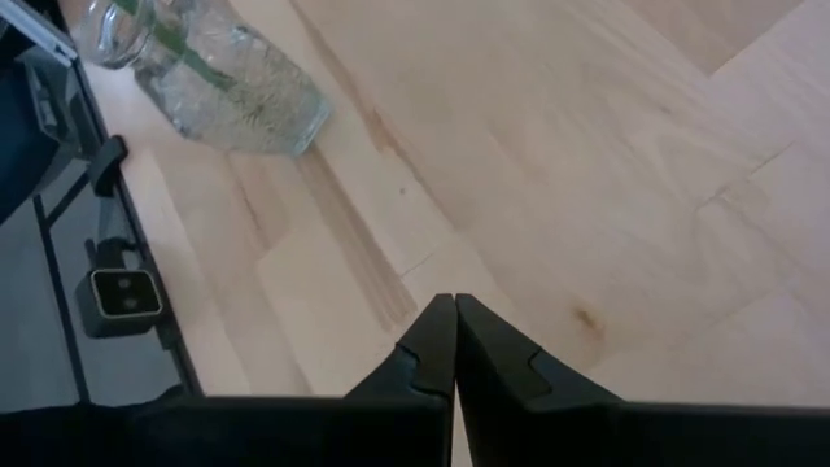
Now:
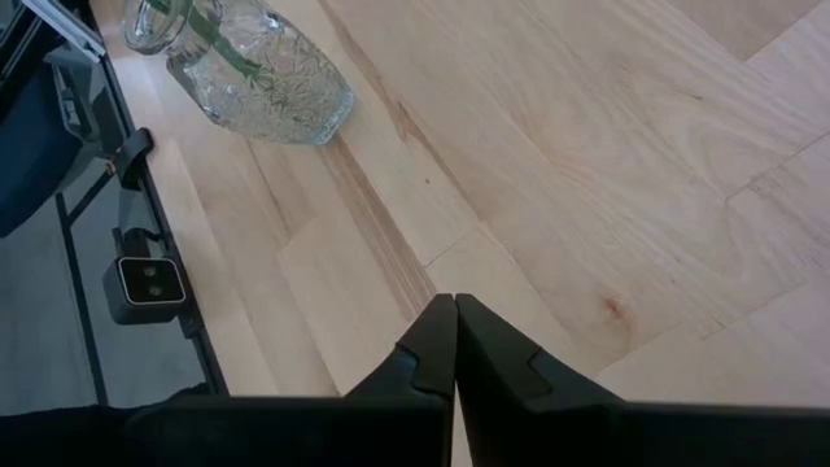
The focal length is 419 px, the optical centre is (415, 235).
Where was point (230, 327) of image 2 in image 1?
[208, 338]
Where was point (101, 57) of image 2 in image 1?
[73, 61]
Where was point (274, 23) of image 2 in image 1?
[243, 36]
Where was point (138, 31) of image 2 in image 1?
[101, 46]
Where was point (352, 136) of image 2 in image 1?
[328, 147]
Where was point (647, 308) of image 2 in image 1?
[619, 318]
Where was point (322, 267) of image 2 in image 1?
[299, 278]
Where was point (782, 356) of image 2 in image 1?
[747, 365]
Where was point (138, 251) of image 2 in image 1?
[112, 262]
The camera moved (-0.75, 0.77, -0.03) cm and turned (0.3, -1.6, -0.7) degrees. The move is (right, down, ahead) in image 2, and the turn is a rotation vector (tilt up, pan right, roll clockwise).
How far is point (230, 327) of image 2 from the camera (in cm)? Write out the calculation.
Match in image 1: (208, 338)
Lens distortion: small
With the camera's turn undone = (208, 338) rotated by (-0.3, 1.6, 0.7) degrees = (221, 337)
Parallax in y = 337 - 327 = 10 px
Pixels from centre = 337 - 235 = 102 px
Depth = (focal length * move down - pixels from centre * move ahead) / parallax = (419 * 0.77 - 102 * (-0.03)) / 10 = (322.63 - (-3.06)) / 10 = 325.69 / 10 = 32.6 cm
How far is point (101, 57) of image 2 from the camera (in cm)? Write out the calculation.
Match in image 1: (73, 61)
Lens distortion: small
With the camera's turn undone = (73, 61) rotated by (-0.3, 1.6, 0.7) degrees = (95, 63)
Parallax in x = 95 - 101 = -6 px, too small to triangulate
Depth by eye: about 46.9 cm
